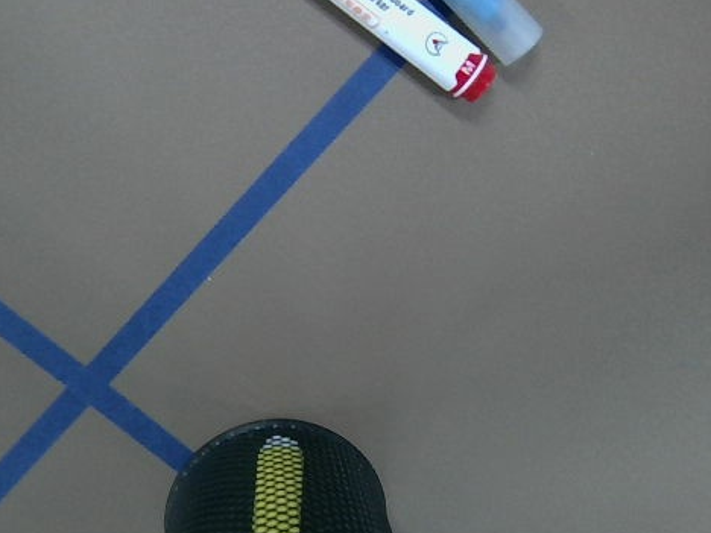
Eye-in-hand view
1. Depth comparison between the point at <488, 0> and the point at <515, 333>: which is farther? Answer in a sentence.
I think the point at <515, 333>.
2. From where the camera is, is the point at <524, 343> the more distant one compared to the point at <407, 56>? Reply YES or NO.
YES.
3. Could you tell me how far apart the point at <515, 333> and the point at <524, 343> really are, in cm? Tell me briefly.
roughly 0.5 cm
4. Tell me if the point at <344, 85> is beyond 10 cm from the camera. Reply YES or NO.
YES.
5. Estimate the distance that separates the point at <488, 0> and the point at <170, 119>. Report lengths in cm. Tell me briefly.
Looks like 10.5 cm.
